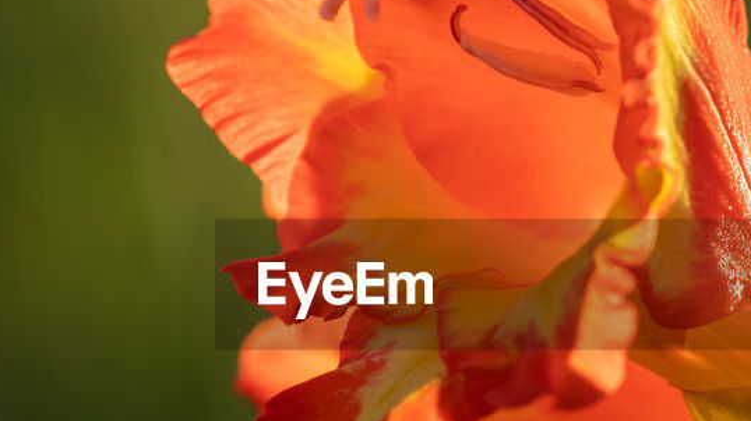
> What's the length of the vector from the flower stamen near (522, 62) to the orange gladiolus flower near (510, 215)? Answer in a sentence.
The straight-line distance between the flower stamen near (522, 62) and the orange gladiolus flower near (510, 215) is 0.023 m.
